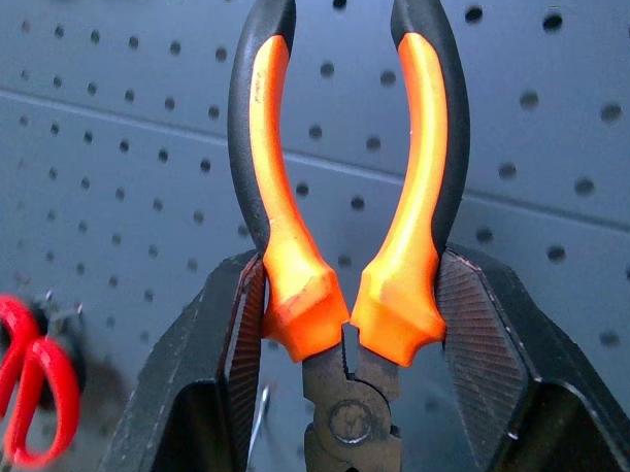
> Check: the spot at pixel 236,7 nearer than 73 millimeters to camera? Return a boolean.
False
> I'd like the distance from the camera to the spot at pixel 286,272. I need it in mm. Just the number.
87
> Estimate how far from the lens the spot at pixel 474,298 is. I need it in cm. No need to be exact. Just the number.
8
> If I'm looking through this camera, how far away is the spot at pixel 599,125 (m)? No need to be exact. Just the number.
0.14
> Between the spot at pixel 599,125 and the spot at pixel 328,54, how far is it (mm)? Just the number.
104
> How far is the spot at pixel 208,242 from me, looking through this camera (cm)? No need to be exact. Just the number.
20
